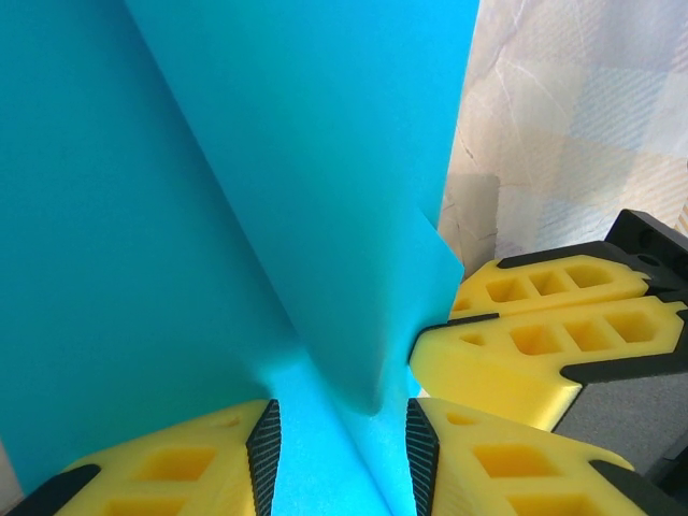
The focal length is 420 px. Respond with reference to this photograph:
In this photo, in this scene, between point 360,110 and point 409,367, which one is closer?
point 360,110

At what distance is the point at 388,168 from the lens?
8.4 centimetres

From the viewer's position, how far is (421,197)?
97mm

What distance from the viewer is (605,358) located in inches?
3.73

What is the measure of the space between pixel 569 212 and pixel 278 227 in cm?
16.2

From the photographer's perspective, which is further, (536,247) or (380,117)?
(536,247)

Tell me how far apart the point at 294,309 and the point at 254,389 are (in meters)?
0.019

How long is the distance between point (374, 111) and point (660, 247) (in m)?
0.114

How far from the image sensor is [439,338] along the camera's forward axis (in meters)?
0.109

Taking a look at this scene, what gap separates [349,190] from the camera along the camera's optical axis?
7.8cm

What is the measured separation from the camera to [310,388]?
0.317ft

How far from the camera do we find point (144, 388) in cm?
6.8

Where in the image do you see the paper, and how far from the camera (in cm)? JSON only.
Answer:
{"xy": [215, 194], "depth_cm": 6.5}

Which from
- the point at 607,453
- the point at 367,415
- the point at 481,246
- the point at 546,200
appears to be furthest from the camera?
the point at 546,200

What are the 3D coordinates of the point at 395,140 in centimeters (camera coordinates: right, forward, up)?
(1.1, 8.2, 2.3)

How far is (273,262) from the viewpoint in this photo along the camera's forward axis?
75mm

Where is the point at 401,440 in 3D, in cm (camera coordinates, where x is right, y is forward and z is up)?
(1.9, 12.6, -5.4)

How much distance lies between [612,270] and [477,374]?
0.053 metres
